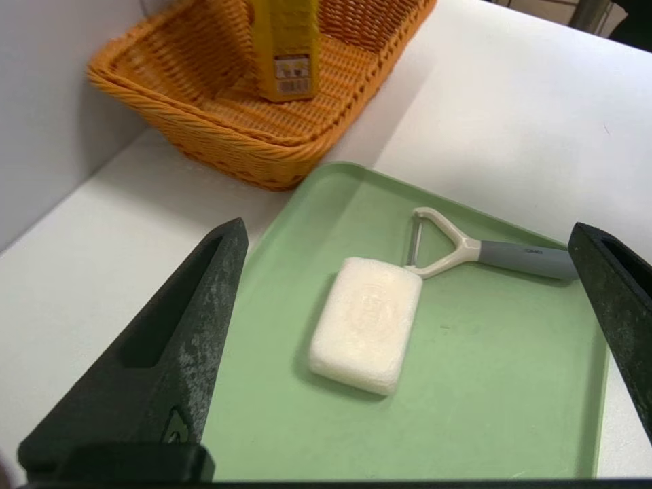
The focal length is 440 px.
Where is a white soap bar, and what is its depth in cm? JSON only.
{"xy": [367, 314], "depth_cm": 29.0}
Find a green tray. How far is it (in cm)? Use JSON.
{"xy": [491, 413], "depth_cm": 28.7}
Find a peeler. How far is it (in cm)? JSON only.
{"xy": [545, 262], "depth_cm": 34.0}
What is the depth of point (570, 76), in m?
0.529
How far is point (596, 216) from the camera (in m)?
0.400
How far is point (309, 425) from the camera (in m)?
0.273
